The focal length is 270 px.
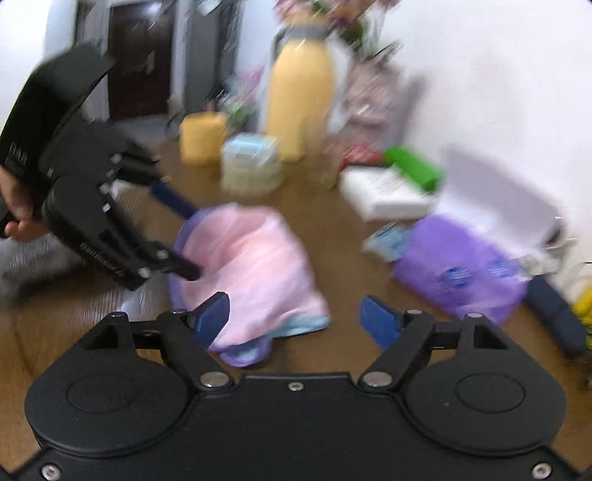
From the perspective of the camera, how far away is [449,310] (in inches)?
9.56

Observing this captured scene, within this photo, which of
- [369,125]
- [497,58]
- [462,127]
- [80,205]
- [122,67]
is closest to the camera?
[80,205]

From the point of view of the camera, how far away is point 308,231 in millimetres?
350

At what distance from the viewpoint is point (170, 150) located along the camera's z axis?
562 mm

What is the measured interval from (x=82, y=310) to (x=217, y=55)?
275.6cm

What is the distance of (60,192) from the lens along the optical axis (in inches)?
4.18

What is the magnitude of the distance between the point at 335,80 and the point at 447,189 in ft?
1.232

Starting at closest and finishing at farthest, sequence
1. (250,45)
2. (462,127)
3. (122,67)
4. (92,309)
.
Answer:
1. (92,309)
2. (462,127)
3. (250,45)
4. (122,67)

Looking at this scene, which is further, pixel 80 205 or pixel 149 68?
pixel 149 68

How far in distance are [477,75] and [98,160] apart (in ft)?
1.988

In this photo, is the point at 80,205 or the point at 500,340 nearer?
the point at 500,340

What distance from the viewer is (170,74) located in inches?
132.07

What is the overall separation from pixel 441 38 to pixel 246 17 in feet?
7.065

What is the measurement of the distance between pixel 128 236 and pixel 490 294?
0.967 feet

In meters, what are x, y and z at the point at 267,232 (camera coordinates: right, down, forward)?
(-0.027, 0.000, 0.268)

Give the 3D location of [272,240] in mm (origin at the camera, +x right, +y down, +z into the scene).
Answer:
(-22, 8, 262)

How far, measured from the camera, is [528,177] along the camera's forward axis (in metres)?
0.346

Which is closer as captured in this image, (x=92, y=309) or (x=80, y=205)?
(x=80, y=205)

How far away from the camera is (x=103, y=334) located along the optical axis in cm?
6.7

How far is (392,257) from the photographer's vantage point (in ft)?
1.008

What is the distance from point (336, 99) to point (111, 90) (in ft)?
14.426

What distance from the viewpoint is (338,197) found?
0.432m

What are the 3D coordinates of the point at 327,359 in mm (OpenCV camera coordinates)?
(26, 103, 205)
